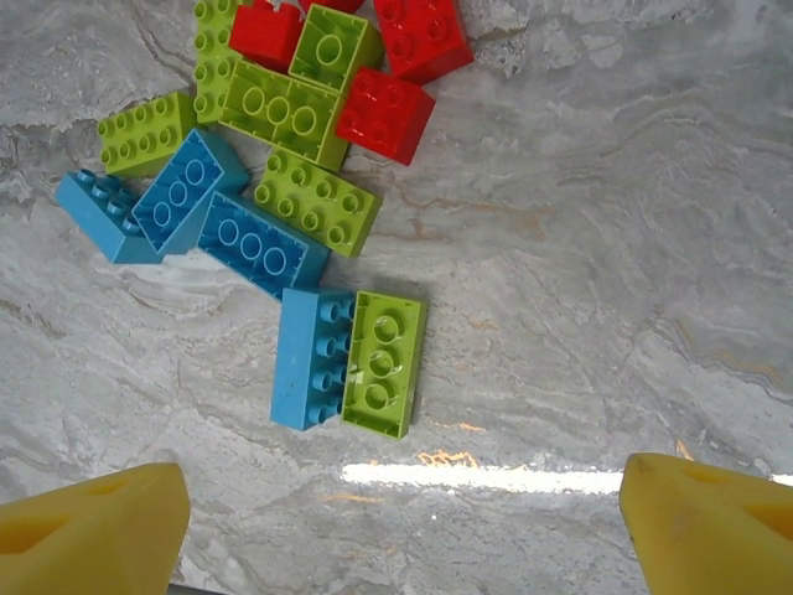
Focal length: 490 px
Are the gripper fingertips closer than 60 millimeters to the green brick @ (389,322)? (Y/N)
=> N
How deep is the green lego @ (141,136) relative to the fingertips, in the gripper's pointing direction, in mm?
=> Approx. 206 millimeters.
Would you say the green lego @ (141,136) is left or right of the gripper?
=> I'm going with left.
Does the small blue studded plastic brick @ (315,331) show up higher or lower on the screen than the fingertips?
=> In the image, the small blue studded plastic brick @ (315,331) appears higher than the fingertips.
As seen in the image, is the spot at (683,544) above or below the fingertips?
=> In the image, the spot at (683,544) is below the fingertips.
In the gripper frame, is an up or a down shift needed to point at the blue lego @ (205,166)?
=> For pointing at the blue lego @ (205,166), the required vertical shift in the end effector's frame is up.
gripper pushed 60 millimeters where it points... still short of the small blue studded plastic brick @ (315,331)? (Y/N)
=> Y
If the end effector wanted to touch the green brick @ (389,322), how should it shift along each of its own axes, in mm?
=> The hand-frame displacement from the fingertips to the green brick @ (389,322) is 5 millimeters to the left, 33 millimeters down and 127 millimeters forward.
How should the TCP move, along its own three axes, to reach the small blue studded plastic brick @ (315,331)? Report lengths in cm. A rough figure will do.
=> In the gripper frame, the offset from the fingertips to the small blue studded plastic brick @ (315,331) is 4 centimeters to the left, 3 centimeters down and 12 centimeters forward.
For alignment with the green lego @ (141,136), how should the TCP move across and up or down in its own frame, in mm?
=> To center the green lego @ (141,136) on the tool axis, the gripper moves 140 millimeters to the left and 40 millimeters up.
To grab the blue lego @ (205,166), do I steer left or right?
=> Pretty sure it's left.
